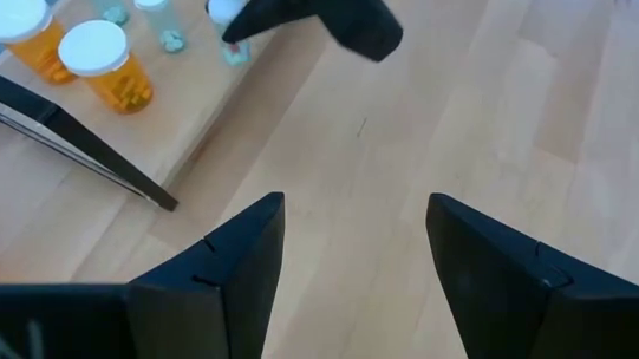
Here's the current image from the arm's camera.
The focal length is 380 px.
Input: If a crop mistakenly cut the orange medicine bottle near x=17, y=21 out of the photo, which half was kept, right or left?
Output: right
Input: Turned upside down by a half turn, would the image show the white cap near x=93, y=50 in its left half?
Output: no
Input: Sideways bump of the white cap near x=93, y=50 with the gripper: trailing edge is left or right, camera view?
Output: right
